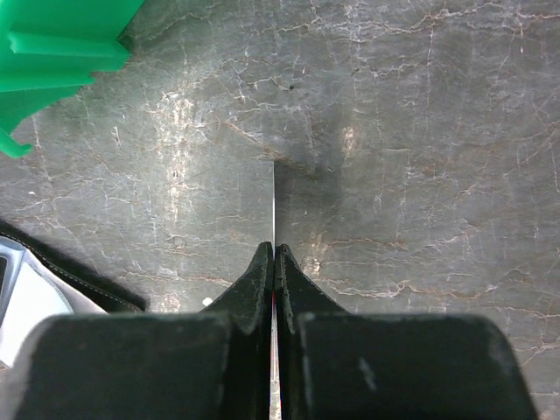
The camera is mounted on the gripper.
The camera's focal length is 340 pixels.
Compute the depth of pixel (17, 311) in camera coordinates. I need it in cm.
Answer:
20.5
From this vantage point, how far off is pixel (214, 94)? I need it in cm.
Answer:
15.8
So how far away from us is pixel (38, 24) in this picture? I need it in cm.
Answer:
10.1
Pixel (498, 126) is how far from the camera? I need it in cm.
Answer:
15.4
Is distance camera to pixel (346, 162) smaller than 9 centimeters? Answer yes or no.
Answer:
no
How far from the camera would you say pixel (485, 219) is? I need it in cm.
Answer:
17.1
